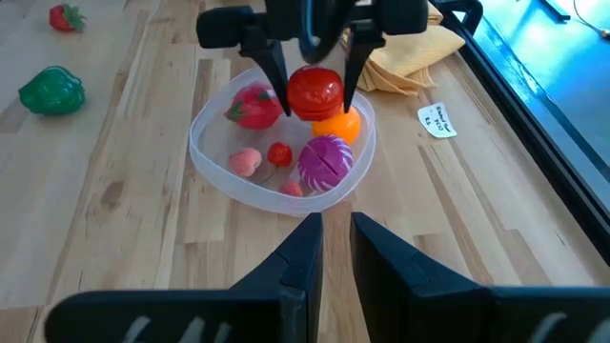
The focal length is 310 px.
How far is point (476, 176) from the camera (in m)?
0.356
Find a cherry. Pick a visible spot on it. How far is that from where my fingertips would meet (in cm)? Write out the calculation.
Where the fingertips would meet: at (340, 226), depth ≈ 10.9 cm
Cherry: at (279, 153), depth ≈ 32.0 cm
Ahead = object depth - fingertip depth = 32.0 - 10.9 = 21.1 cm
Right of the fingertips ≈ -4.2 cm
Down from the fingertips ≈ -3.9 cm
Straight-line distance = √(ahead² + right² + down²) = √(21.1² + (-4.2)² + (-3.9)²) = 21.9 cm
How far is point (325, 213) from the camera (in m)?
0.311
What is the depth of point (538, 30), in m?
2.817
